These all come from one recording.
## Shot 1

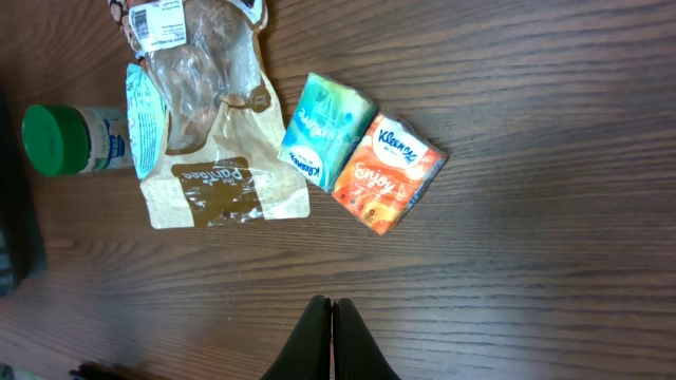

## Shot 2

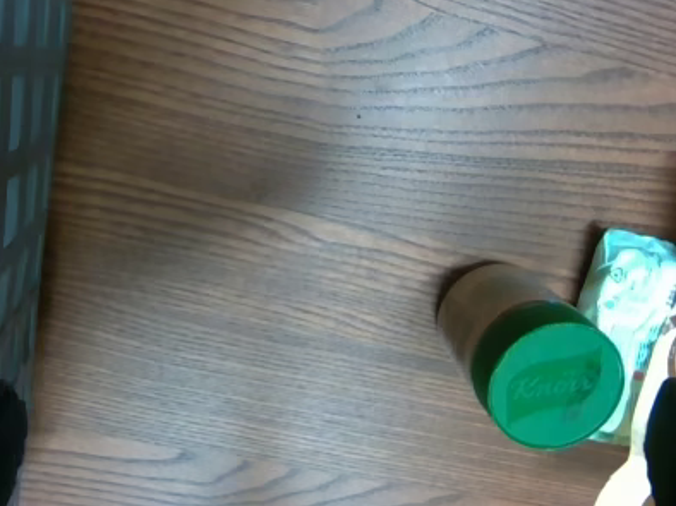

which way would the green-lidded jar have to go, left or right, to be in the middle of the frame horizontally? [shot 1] right
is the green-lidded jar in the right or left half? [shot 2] right
